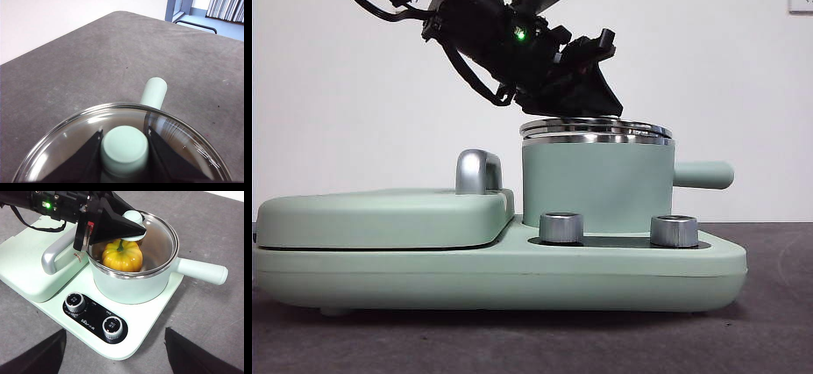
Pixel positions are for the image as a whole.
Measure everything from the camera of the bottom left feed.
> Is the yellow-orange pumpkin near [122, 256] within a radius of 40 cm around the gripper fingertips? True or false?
true
